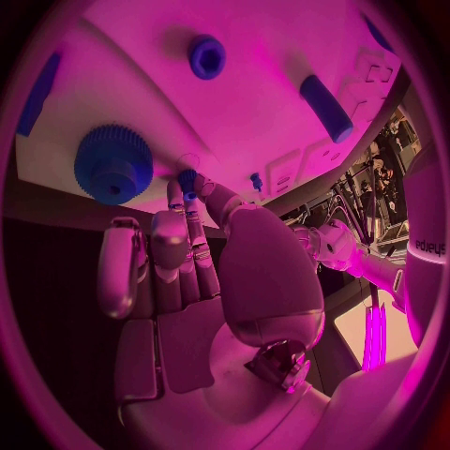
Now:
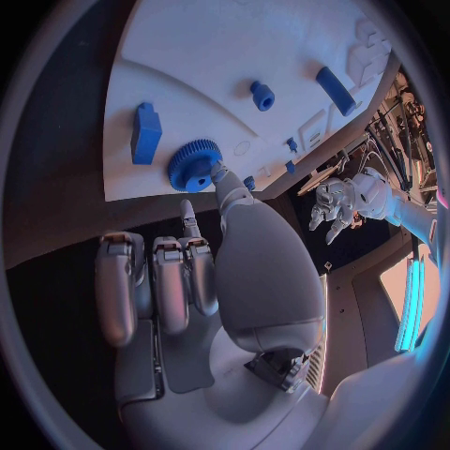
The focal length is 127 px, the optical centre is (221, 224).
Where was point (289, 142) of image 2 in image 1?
[253, 177]
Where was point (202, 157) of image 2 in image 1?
[116, 151]
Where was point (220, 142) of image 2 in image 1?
[153, 141]
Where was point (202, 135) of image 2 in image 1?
[123, 120]
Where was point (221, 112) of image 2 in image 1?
[152, 90]
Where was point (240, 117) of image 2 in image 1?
[174, 98]
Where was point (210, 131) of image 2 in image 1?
[135, 117]
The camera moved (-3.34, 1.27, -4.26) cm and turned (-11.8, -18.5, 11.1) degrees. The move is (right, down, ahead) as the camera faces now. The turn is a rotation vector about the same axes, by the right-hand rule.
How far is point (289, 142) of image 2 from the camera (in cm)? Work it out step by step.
Match in image 1: (253, 177)
Lens distortion: too large to triangulate
Depth by eye ≈ 17.6 cm
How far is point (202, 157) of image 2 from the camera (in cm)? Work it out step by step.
Match in image 1: (116, 151)
Lens distortion: too large to triangulate
Depth by eye ≈ 11.1 cm
